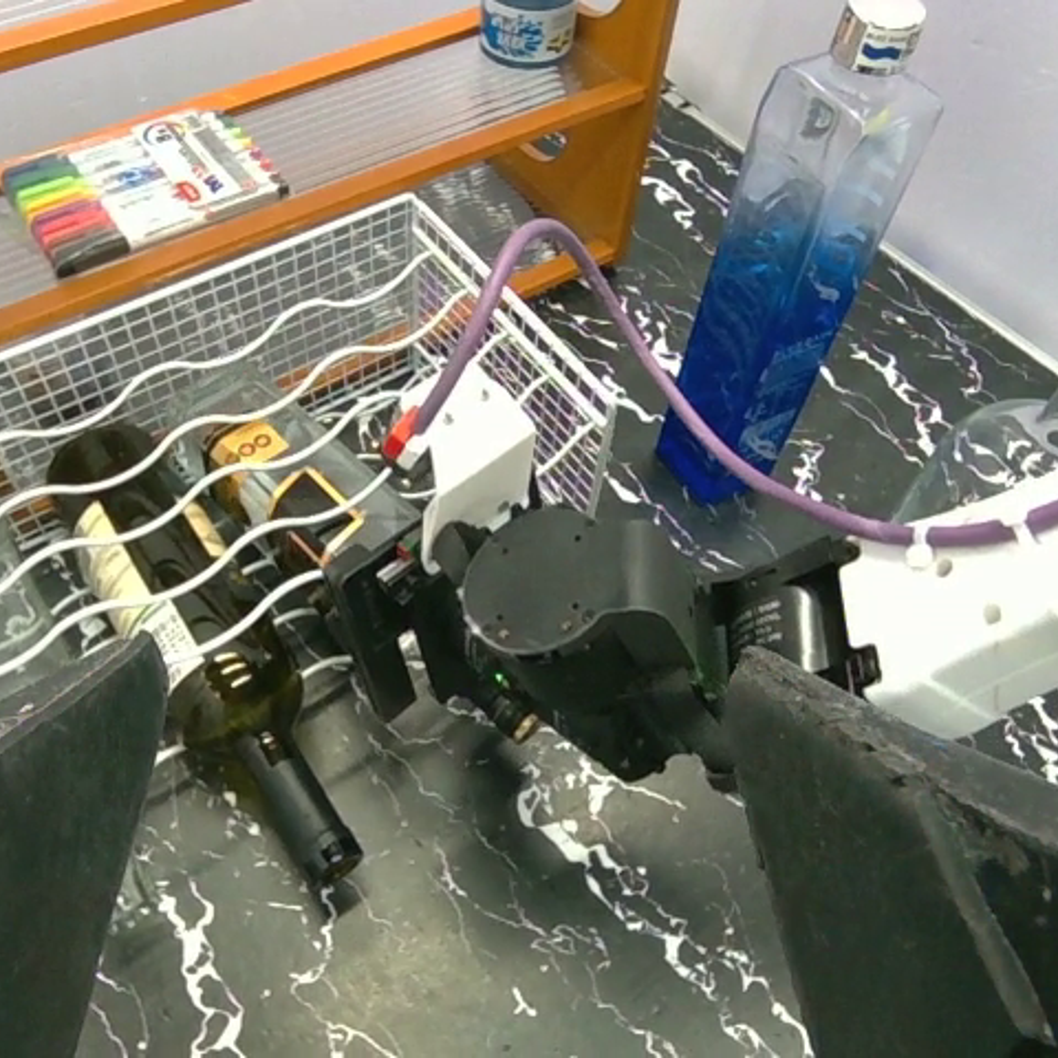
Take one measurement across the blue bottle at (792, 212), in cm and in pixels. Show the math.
Actual size ≈ 7.5 cm
Edge pixels: (737, 187), (875, 251)
Size in pixels = √((875 - 737)² + (251 - 187)²) = 152 px
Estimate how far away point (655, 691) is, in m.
0.32
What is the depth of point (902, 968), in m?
0.09
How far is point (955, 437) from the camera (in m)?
0.49
